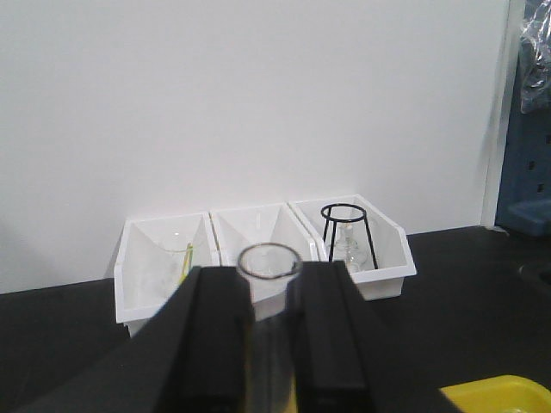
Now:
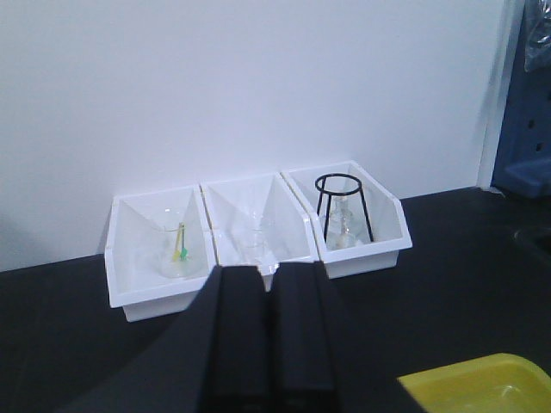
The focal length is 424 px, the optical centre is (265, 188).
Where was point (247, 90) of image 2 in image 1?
[258, 122]
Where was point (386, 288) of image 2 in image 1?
[392, 316]
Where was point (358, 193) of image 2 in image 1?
[363, 221]
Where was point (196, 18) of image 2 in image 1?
[213, 55]
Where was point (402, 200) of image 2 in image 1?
[407, 234]
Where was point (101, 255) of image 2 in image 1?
[109, 277]
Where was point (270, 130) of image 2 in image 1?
[278, 161]
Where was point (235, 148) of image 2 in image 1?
[244, 177]
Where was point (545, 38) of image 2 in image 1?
[539, 82]
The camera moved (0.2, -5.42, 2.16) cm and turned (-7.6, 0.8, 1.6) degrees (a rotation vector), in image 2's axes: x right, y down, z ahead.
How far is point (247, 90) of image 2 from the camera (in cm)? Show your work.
Same point in image 1: (258, 122)
Lens distortion: small
With the camera's turn undone = (258, 122) rotated by (7.6, -0.8, -1.6) degrees = (249, 63)
Parallax in y = 63 - 90 = -27 px
Pixels from centre = 63 - 188 = -125 px
Depth = (focal length * move down - pixels from centre * move ahead) / parallax = (424 * (-5.42) - (-125) * 2.16) / (-27) = (-2298.08 - (-270)) / (-27) = -2028.08 / (-27) = 75.1 cm
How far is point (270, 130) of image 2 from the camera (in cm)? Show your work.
Same point in image 1: (278, 161)
Lens distortion: small
With the camera's turn undone = (278, 161) rotated by (7.6, -0.8, -1.6) degrees = (271, 103)
Parallax in y = 103 - 130 = -27 px
Pixels from centre = 103 - 188 = -85 px
Depth = (focal length * move down - pixels from centre * move ahead) / parallax = (424 * (-5.42) - (-85) * 2.16) / (-27) = (-2298.08 - (-183.6)) / (-27) = -2114.48 / (-27) = 78.3 cm
